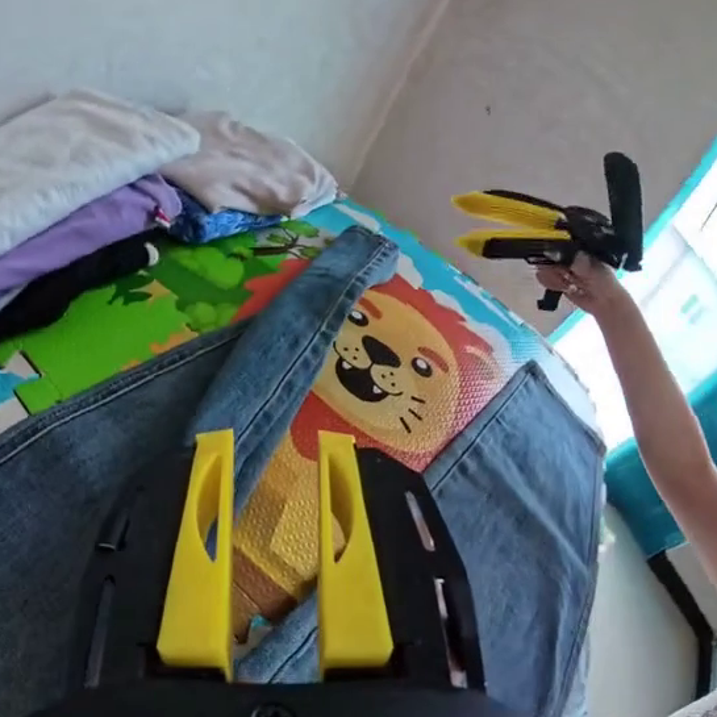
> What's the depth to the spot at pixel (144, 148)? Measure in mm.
374 mm.
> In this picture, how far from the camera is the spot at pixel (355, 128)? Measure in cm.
133.6 cm.
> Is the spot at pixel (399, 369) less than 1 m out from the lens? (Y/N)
Y.
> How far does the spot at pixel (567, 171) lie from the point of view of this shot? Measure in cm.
140.7 cm.
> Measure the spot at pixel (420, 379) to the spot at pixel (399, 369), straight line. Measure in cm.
3.5 cm.
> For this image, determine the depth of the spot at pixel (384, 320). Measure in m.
0.583 m.
